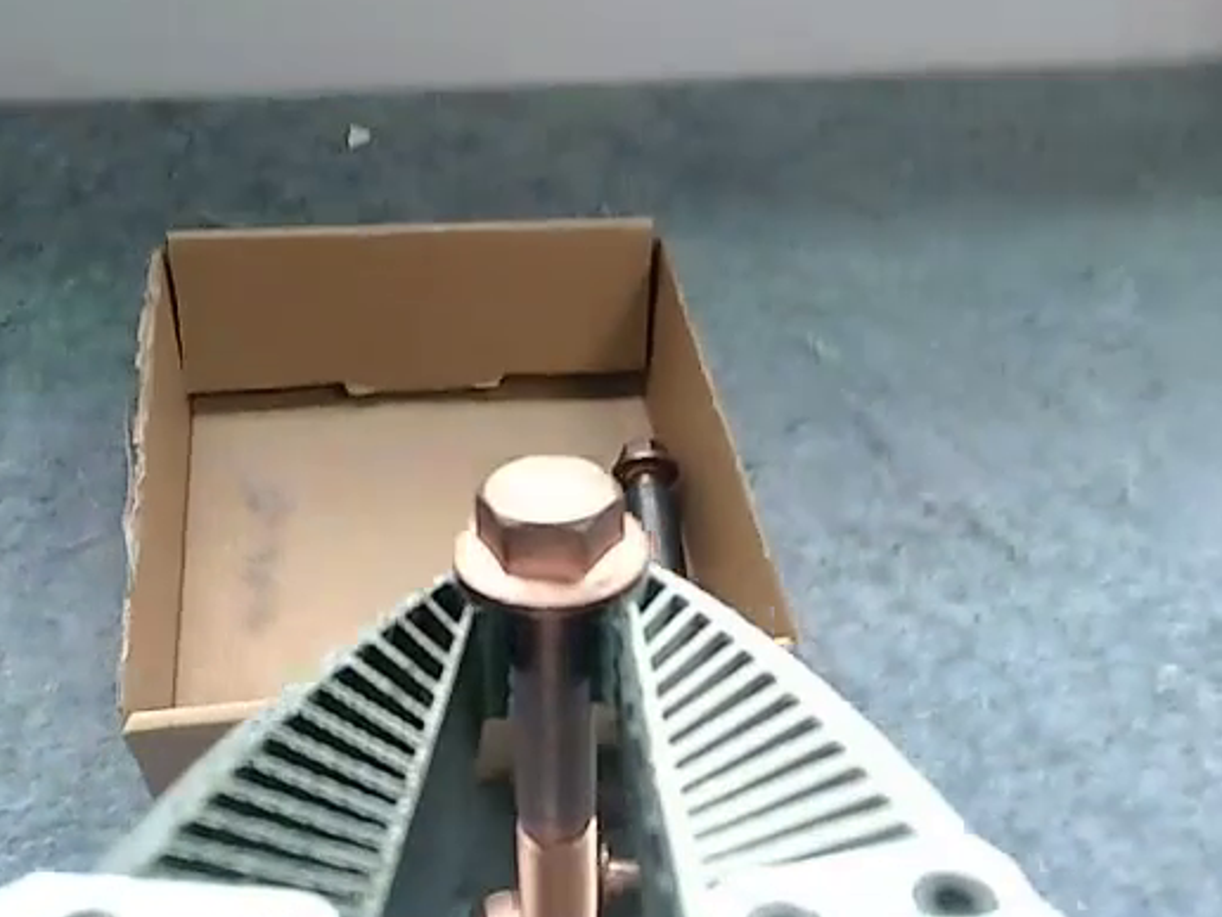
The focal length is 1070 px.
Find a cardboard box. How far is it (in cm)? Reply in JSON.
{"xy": [339, 380], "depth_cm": 34.2}
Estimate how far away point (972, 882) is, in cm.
7.6
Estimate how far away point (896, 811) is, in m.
0.084
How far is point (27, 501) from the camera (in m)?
0.312
